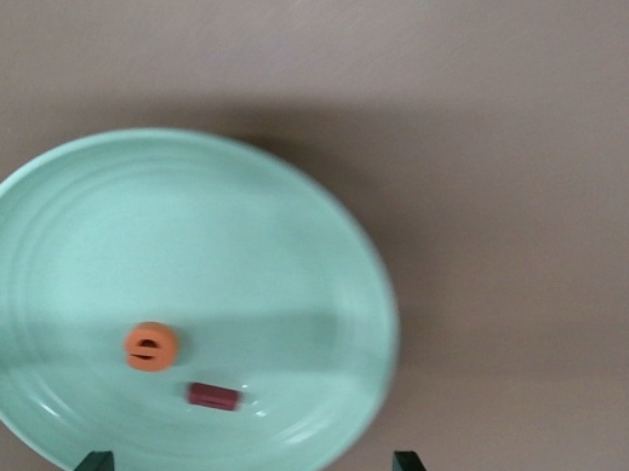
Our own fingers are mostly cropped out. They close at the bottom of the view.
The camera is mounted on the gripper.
Estimate the camera's range to the green plate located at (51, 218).
205 millimeters
What lateral correction lines the TCP up with the green plate?
left: 92 millimeters
From what the wrist cam shows, up or down to be dead-on the green plate?
up
